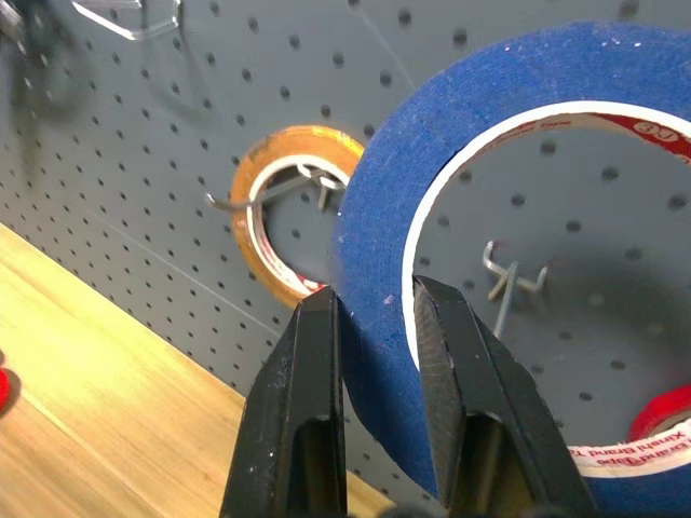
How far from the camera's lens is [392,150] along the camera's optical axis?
10.0 centimetres

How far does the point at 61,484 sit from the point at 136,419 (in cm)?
6.0

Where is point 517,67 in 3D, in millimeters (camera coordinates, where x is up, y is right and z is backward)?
(43, 40, -94)

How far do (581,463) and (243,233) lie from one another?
0.651 feet

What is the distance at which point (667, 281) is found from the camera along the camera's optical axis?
0.168 meters

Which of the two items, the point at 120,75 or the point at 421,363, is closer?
the point at 421,363

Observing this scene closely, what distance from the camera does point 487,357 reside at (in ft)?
0.231

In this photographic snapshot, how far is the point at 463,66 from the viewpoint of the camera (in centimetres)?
9.7

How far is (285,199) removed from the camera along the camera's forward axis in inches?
9.28

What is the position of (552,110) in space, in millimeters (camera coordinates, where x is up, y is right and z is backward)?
(33, 47, -93)

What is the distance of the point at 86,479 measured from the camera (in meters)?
0.291

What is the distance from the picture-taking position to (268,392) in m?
0.068

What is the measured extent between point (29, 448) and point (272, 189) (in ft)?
0.850

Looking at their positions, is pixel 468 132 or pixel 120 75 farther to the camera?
pixel 120 75

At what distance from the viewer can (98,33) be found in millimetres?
244

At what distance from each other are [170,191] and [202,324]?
0.370 ft

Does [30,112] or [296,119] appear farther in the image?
[30,112]

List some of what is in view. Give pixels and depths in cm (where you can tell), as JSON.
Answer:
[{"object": "red roll", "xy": [652, 430]}, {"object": "blue tape", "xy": [476, 119], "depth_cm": 9.7}]
